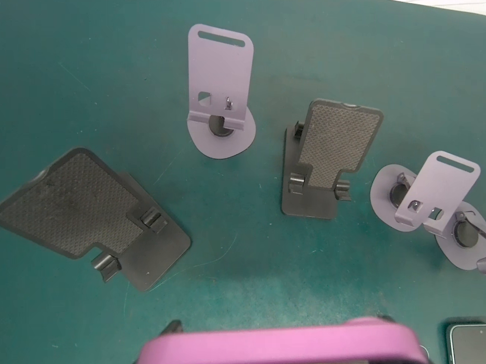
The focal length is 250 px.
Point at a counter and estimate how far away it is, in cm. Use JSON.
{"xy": [38, 75], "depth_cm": 30.5}
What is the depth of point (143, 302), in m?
0.266
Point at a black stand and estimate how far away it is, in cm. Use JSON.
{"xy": [88, 210], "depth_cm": 19.4}
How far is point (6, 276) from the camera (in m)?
0.253
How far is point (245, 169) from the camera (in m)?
0.317
